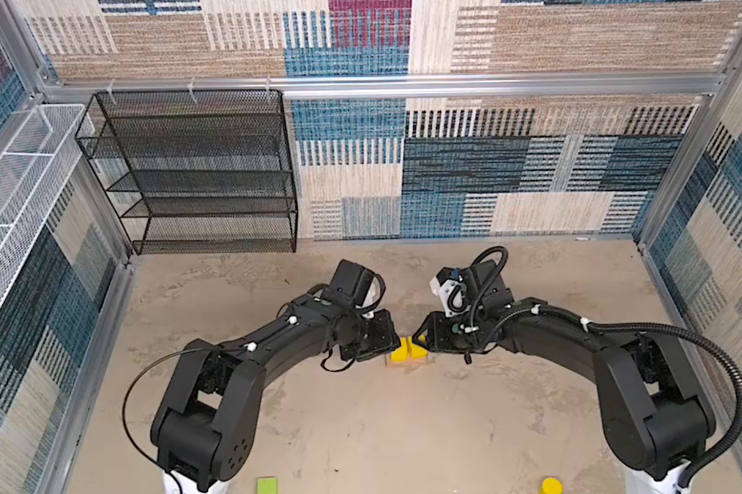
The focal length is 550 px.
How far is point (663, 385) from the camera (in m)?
0.602
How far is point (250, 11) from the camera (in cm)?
86.9
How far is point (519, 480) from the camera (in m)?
0.892
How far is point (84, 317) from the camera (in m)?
1.116
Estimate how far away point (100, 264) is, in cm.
119.1
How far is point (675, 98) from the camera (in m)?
1.009
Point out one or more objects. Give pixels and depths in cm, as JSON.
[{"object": "small green block", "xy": [267, 487], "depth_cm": 87.3}, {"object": "yellow cylinder block", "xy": [552, 487], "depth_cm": 86.1}, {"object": "black mesh wire shelf", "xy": [183, 171], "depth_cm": 112.2}]
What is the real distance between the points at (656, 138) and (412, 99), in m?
0.494
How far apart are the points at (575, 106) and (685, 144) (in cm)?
23.6
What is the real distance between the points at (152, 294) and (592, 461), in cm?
89.9
